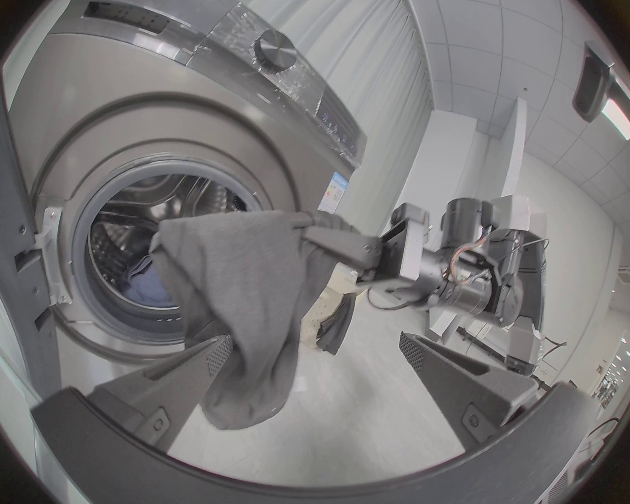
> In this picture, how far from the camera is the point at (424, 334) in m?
1.564
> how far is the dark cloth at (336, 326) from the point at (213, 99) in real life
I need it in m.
0.791
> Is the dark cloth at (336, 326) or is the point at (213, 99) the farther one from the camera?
dark cloth at (336, 326)
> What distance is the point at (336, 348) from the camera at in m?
0.724
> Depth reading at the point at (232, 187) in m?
0.223
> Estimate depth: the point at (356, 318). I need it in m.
1.318
